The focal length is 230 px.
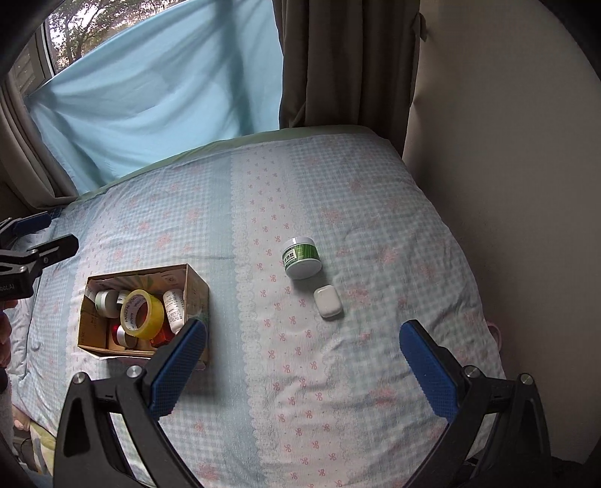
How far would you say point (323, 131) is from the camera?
0.708m

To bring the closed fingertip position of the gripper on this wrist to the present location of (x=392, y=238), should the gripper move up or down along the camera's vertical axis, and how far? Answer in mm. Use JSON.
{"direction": "up", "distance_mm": 78}

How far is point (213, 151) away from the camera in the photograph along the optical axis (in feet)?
2.274

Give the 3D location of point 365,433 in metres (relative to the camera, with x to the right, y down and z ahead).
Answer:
(0.109, 0.297, 0.294)

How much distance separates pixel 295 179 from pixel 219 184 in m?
0.219

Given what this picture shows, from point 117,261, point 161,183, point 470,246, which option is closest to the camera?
point 117,261

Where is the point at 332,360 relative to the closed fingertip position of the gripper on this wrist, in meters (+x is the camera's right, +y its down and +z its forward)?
(0.055, 0.145, 0.245)

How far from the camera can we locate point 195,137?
86.5 cm

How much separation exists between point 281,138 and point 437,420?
86.0 cm

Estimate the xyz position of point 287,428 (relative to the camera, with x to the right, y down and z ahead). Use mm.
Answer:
(-23, 291, 312)

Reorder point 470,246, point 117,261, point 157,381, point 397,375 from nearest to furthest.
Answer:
point 157,381 < point 397,375 < point 117,261 < point 470,246

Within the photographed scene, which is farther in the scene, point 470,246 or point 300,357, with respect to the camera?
point 470,246

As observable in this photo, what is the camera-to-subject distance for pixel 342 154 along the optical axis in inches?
24.96

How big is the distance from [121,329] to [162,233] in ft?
0.909

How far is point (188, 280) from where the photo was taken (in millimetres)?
366

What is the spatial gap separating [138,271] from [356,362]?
44.8cm

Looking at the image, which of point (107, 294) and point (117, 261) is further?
point (117, 261)

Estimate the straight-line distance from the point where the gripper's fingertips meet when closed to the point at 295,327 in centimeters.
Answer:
29.9

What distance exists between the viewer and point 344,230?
505 millimetres

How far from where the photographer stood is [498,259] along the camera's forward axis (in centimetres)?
45.5

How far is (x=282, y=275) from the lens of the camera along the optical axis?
0.465m

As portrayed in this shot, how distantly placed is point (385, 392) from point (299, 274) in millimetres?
272

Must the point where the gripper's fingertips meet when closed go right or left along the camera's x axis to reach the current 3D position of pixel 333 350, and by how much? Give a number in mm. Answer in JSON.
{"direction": "right", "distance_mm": 57}

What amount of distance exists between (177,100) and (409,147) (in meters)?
0.968

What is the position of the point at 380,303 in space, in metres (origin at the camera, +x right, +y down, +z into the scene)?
(0.153, 0.089, 0.419)

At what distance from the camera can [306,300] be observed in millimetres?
438

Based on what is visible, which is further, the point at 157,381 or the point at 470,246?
the point at 470,246
